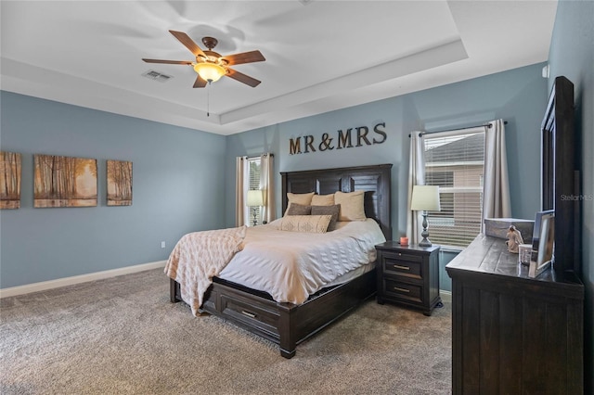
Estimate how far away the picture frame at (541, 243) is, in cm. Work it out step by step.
Endpoints: (545, 210), (537, 275)
True span: about 30.1 cm
Span in pixels = sqrt((545 - 537)^2 + (275 - 210)^2) = 65 px
Focal length: about 280 px
Depth = focal length * true span / span in pixels = 280 * 30.1 / 65 = 129.7 cm
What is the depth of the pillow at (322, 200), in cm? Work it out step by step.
Endpoints: (311, 200), (334, 199)
True span: about 34.7 cm
Span in pixels = sqrt((334 - 311)^2 + (200 - 199)^2) = 23 px
Depth = focal length * true span / span in pixels = 280 * 34.7 / 23 = 422.4 cm
